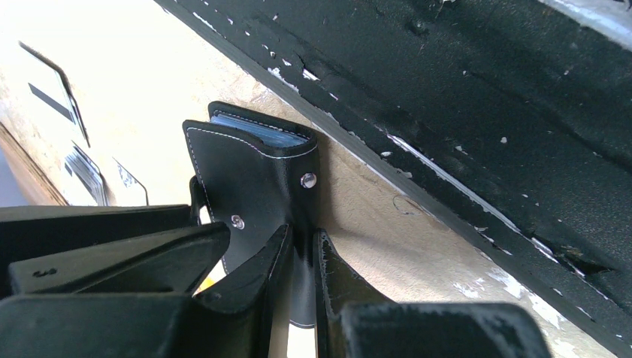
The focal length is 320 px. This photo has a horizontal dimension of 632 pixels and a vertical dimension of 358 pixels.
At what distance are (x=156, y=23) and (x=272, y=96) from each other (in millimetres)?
81

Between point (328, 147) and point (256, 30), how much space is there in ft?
0.171

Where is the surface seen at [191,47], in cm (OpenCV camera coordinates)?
(-6.0, -6.3, 15.6)

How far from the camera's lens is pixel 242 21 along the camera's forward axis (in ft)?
0.410

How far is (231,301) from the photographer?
0.068m

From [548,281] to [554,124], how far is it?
0.049 meters

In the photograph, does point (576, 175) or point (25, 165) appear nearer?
point (576, 175)

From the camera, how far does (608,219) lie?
7.9 centimetres

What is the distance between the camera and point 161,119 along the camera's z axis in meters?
0.205

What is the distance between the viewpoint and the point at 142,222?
15.6 cm

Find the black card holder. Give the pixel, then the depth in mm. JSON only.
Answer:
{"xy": [253, 171], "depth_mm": 140}

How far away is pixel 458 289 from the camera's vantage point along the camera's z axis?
0.397 feet

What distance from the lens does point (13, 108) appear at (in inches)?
17.16

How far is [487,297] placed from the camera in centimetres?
11.5

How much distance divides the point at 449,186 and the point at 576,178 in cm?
3.2

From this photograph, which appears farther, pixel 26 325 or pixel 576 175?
pixel 576 175

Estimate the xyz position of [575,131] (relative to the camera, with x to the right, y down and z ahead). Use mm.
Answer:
(62, -11, 75)

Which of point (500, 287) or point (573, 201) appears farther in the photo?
point (500, 287)
